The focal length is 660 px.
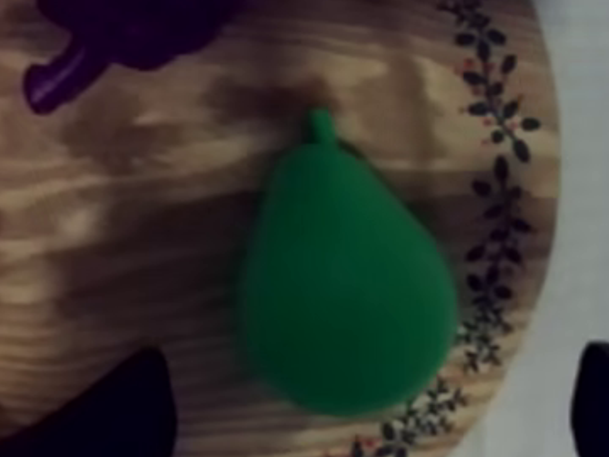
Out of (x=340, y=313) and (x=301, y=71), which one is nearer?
(x=340, y=313)

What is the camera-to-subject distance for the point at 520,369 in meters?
0.24

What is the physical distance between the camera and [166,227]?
0.692 ft

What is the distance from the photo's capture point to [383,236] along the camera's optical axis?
0.563 feet

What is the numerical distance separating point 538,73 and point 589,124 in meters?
0.04

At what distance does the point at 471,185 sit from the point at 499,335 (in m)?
0.06

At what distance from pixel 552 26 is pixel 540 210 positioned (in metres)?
0.07

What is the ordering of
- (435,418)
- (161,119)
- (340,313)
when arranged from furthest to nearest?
(435,418), (161,119), (340,313)

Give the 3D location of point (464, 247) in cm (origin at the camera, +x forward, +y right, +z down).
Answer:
(22.0, 5.4, 0.7)

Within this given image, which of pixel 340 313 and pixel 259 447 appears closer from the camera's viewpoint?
pixel 340 313

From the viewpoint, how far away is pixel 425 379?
179 mm

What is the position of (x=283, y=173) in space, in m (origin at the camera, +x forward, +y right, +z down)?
(0.193, -0.006, -0.016)

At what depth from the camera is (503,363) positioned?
225mm

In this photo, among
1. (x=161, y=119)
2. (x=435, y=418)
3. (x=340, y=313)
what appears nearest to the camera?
(x=340, y=313)

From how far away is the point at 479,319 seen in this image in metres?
0.22

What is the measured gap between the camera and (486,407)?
0.23 metres

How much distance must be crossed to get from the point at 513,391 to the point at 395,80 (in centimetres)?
13.0

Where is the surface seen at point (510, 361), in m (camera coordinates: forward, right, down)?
(0.226, 0.073, 0.048)

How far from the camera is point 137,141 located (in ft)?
0.67

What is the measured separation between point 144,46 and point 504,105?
11.9 centimetres

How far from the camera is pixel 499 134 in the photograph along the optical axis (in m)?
0.21

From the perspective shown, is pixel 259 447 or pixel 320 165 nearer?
pixel 320 165

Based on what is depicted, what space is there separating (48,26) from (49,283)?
0.273ft
